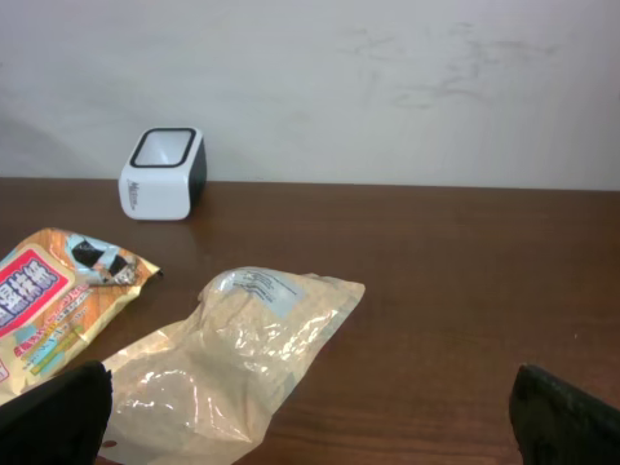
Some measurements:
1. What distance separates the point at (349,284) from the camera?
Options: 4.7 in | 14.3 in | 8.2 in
14.3 in
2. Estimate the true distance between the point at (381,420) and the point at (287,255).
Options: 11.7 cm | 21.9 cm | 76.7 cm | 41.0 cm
21.9 cm
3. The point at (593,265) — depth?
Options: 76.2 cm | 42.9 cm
42.9 cm
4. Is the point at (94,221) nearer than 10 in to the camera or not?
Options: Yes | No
No
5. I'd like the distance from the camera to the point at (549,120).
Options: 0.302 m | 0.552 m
0.552 m
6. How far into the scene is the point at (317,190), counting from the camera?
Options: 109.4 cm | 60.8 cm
60.8 cm
